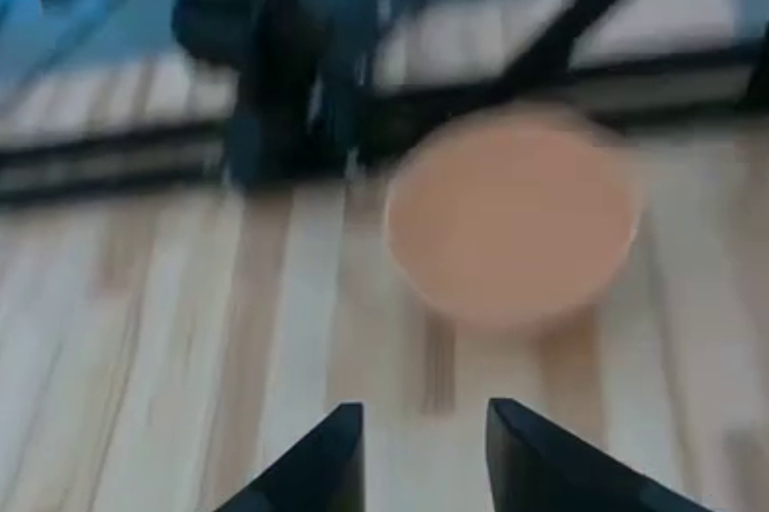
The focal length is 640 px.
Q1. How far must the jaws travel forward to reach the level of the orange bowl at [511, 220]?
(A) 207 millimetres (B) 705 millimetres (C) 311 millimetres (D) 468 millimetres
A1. C

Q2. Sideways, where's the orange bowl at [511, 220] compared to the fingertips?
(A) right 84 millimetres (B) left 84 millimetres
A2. A

